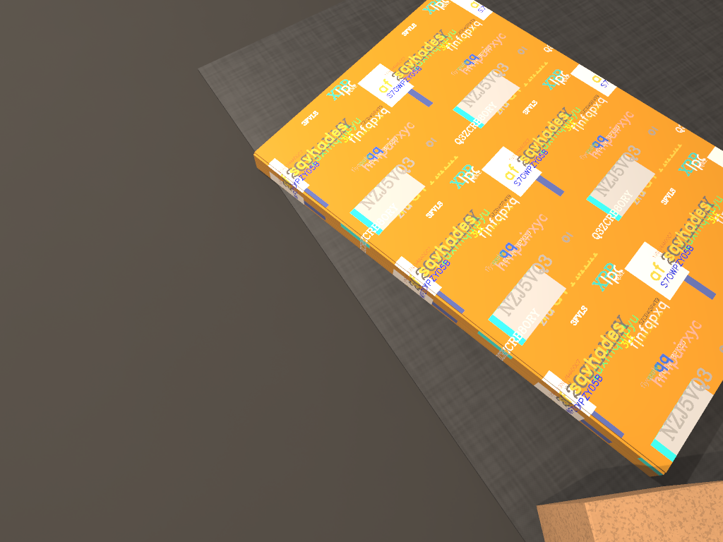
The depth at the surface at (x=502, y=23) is 0.327 m.
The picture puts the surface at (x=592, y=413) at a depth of 0.241 m.
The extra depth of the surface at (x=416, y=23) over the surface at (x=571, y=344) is 0.074 m.
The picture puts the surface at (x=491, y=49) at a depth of 0.319 m.
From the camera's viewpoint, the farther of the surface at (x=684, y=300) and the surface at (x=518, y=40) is the surface at (x=518, y=40).
